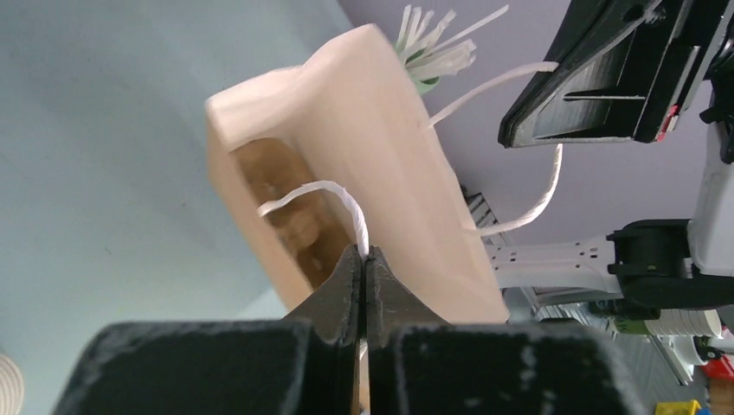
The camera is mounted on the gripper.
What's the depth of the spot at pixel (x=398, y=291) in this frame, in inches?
3.7 in, roughly.

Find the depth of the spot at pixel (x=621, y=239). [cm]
The spot at pixel (x=621, y=239) sits about 45.8 cm away.

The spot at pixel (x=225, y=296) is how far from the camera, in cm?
50.9 cm.

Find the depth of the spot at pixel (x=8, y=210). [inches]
Maybe 16.1 in.

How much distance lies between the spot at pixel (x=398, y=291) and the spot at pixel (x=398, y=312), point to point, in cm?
Around 1.4 cm.

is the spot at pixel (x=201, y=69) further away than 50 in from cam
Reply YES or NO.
NO

